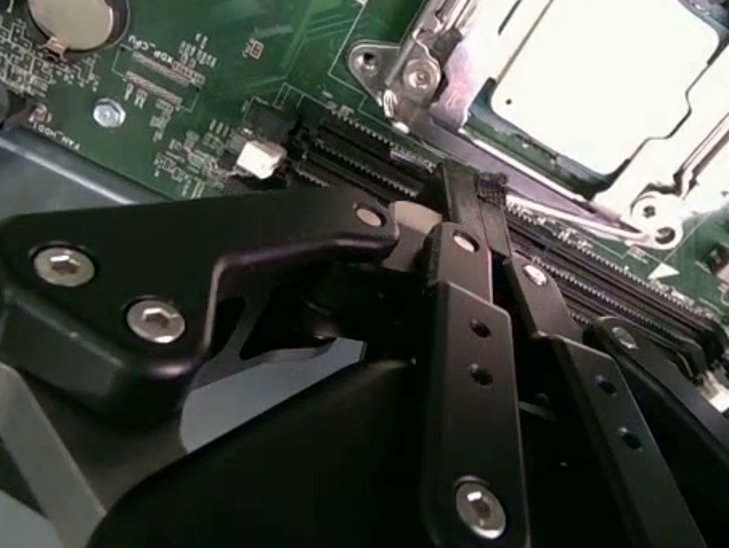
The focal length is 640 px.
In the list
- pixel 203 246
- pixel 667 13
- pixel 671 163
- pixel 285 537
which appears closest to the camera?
pixel 285 537

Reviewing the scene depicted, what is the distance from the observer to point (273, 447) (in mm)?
72

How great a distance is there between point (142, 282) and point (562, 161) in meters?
0.116

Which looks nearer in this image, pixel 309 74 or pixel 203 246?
pixel 203 246

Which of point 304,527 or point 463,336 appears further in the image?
point 463,336

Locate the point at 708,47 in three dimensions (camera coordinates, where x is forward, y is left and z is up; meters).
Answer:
(0.135, -0.078, 0.051)

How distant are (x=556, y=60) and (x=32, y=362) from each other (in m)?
0.120

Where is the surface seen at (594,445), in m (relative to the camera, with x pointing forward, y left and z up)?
(0.080, -0.029, -0.022)

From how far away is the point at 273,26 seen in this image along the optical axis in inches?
5.96

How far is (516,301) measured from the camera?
0.375 feet

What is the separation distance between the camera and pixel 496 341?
0.301 ft

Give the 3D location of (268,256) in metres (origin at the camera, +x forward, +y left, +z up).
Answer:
(0.092, 0.014, 0.003)

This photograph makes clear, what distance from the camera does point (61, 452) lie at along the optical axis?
68 millimetres

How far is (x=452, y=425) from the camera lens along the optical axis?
7.3 centimetres

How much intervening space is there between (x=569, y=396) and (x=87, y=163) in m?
0.145

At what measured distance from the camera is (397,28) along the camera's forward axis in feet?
0.487

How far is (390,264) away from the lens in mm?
110

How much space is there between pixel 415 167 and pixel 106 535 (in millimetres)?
125

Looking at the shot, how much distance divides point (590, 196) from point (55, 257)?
0.427ft

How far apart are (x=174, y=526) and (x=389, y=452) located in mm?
26

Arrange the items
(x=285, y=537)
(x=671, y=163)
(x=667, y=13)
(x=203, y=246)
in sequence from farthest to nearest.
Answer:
(x=671, y=163), (x=667, y=13), (x=203, y=246), (x=285, y=537)

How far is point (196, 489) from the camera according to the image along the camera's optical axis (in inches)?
2.52

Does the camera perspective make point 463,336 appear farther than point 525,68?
No
